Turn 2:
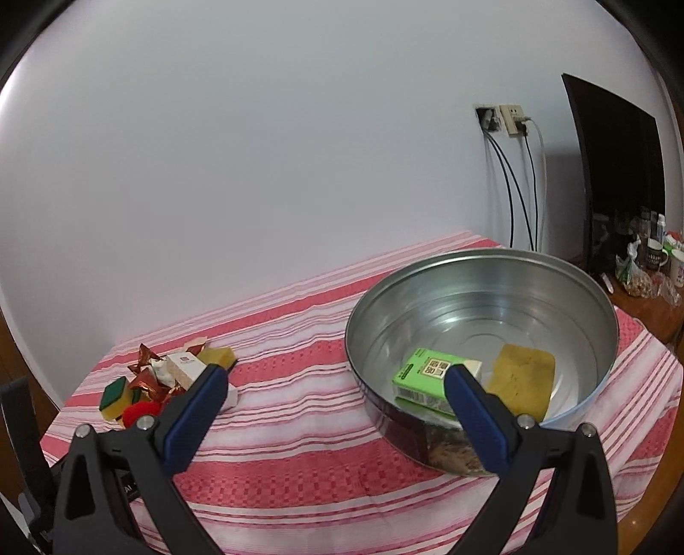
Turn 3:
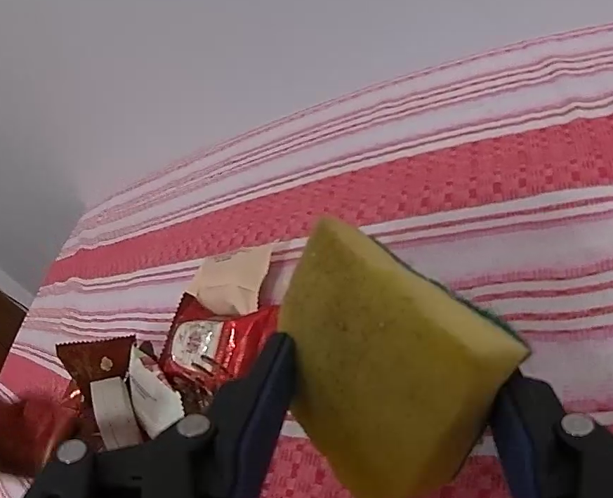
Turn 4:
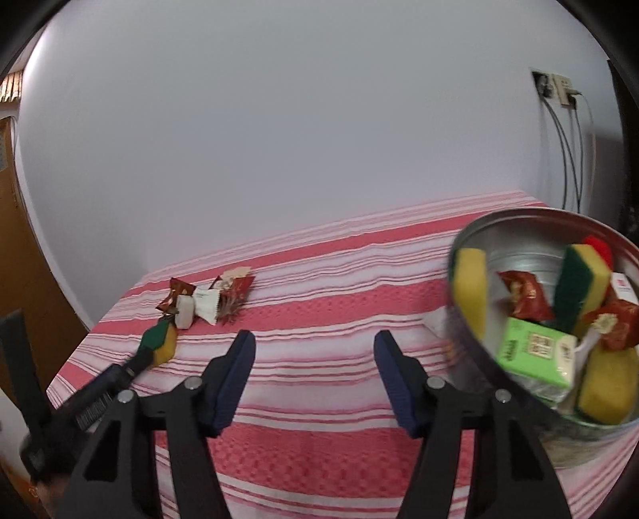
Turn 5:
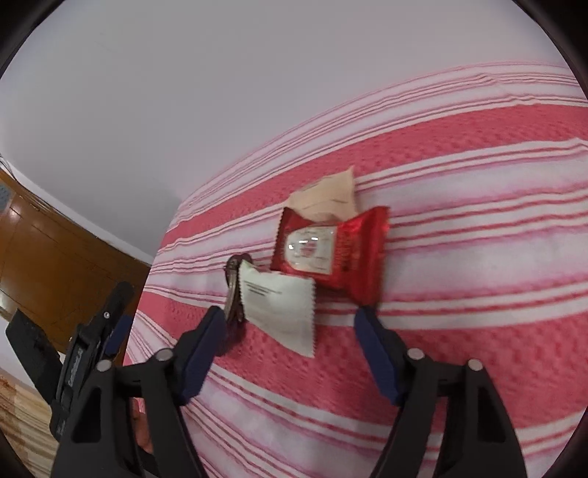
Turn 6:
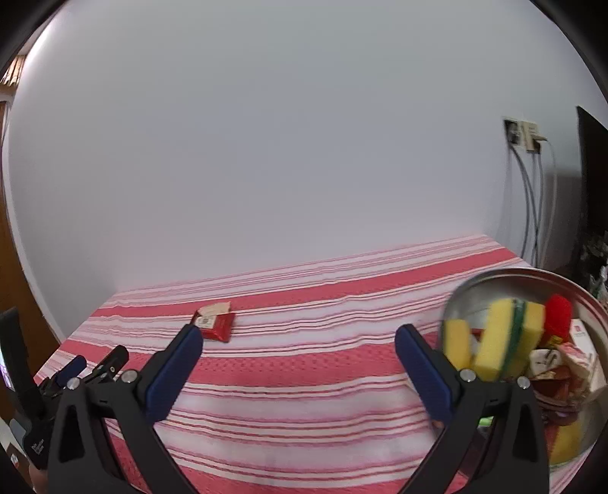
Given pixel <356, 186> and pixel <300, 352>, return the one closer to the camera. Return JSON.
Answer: {"result": "pixel <300, 352>"}
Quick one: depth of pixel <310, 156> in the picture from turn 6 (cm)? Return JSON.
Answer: {"result_cm": 43.6}
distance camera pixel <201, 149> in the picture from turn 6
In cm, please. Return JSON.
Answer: {"result_cm": 43.5}
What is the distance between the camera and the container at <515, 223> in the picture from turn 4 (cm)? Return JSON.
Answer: {"result_cm": 20.9}
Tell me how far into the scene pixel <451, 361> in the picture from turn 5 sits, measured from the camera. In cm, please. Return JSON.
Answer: {"result_cm": 7.8}
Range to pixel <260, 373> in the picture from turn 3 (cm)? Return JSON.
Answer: {"result_cm": 10.2}
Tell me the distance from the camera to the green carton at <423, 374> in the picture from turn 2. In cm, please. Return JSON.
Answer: {"result_cm": 20.3}
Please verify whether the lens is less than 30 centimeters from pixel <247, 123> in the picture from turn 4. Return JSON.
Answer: {"result": false}
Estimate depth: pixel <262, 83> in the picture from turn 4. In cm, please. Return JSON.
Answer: {"result_cm": 38.6}
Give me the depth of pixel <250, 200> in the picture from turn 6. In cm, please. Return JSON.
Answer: {"result_cm": 47.9}
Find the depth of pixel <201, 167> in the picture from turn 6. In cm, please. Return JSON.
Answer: {"result_cm": 45.2}
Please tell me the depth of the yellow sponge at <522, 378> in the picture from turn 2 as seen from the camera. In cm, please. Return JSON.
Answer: {"result_cm": 15.5}
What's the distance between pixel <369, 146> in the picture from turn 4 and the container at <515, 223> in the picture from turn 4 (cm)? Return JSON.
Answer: {"result_cm": 32.6}
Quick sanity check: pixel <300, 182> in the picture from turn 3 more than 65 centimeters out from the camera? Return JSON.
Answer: {"result": false}
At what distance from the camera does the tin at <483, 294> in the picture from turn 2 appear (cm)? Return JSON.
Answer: {"result_cm": 29.3}
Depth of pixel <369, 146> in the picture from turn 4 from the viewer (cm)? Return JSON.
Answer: {"result_cm": 44.0}
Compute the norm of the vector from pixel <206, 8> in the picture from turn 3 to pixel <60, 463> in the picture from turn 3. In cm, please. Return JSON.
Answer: {"result_cm": 35.1}
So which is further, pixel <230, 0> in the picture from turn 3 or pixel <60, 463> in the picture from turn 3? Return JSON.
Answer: {"result": "pixel <230, 0> in the picture from turn 3"}
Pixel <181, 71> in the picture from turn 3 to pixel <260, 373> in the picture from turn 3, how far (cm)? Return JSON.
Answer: {"result_cm": 36.5}
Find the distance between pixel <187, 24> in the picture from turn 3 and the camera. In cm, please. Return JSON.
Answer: {"result_cm": 33.7}
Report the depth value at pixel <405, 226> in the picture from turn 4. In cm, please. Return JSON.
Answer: {"result_cm": 40.1}
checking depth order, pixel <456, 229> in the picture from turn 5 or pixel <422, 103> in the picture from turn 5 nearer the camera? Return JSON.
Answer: {"result": "pixel <456, 229> in the picture from turn 5"}
